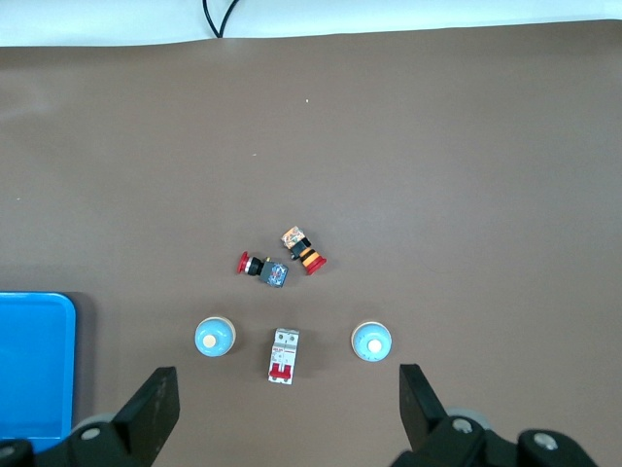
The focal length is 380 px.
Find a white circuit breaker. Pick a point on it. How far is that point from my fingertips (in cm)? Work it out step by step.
Where the fingertips would meet: pixel (288, 372), depth ≈ 16.4 cm
White circuit breaker: pixel (286, 338), depth ≈ 57.8 cm
Ahead = object depth - fingertip depth = 57.8 - 16.4 = 41.4 cm
Right of the fingertips ≈ -3.1 cm
Down from the fingertips ≈ 9.9 cm
Distance = √(ahead² + right² + down²) = √(41.4² + (-3.1)² + 9.9²) = 42.7 cm
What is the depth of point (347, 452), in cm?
61.4
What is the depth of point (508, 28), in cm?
64.5
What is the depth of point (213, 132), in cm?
63.6
